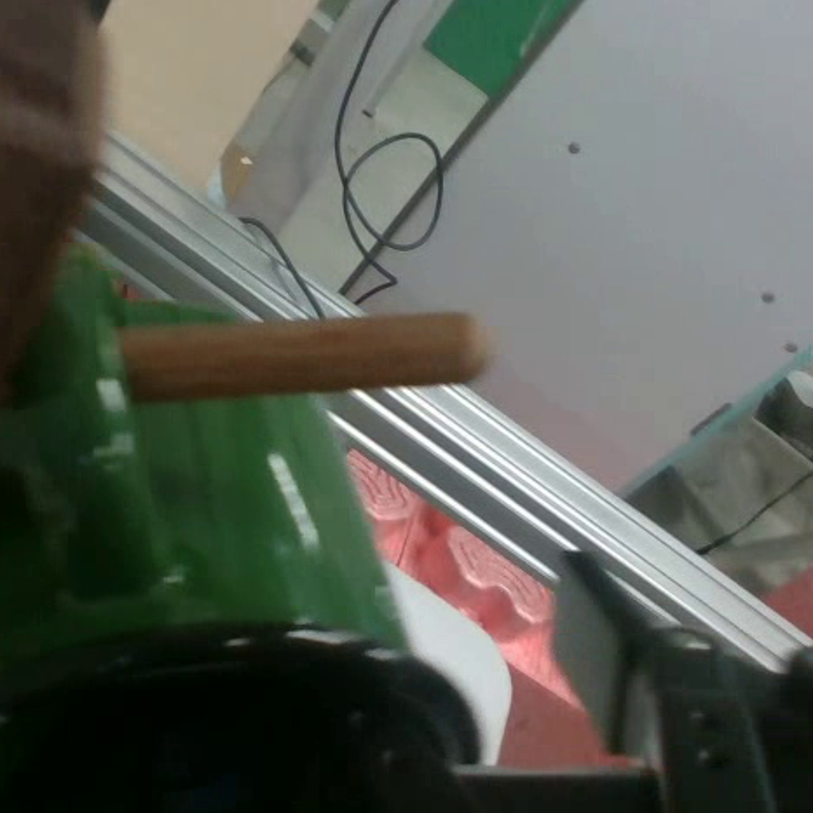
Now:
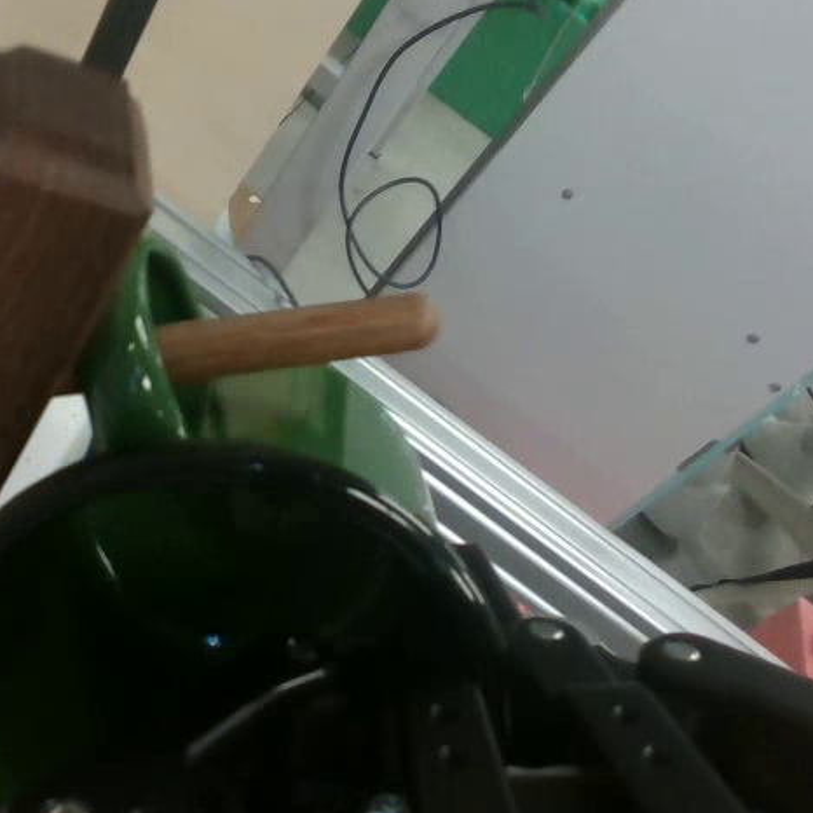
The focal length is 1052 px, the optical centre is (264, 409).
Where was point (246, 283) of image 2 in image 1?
[240, 247]
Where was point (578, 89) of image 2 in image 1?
[585, 36]
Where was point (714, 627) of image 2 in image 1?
[732, 597]
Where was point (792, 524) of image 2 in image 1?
[799, 483]
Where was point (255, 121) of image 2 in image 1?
[245, 76]
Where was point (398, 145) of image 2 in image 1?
[393, 103]
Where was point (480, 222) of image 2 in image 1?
[483, 180]
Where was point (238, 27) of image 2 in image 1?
out of view
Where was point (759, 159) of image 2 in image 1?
[777, 107]
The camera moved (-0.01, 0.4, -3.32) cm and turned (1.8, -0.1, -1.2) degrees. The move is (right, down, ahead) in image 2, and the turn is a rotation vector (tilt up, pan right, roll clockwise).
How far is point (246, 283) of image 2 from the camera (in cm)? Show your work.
In image 1: (240, 247)
Lens distortion: small
With the camera's turn undone = (240, 247) rotated by (-1.8, 0.1, 1.2) degrees = (245, 280)
Disparity in y = 280 - 283 = -3 px, too small to triangulate
Estimated depth: about 73.9 cm
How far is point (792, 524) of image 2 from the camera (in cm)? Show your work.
In image 1: (799, 483)
Lens distortion: small
With the camera's turn undone = (799, 483) rotated by (-1.8, 0.1, 1.2) degrees = (801, 528)
Disparity in x = 801 - 792 = 9 px, too small to triangulate
Estimated depth: about 180.8 cm
